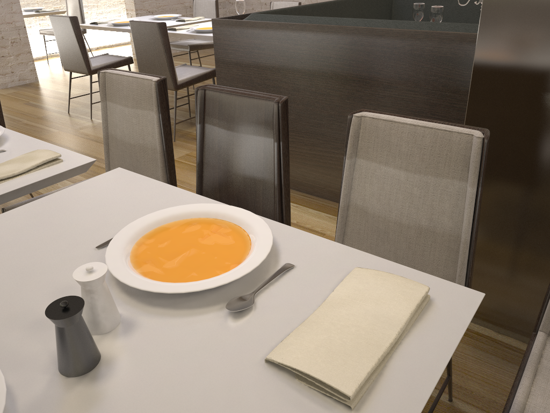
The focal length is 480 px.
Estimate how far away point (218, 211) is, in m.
0.92
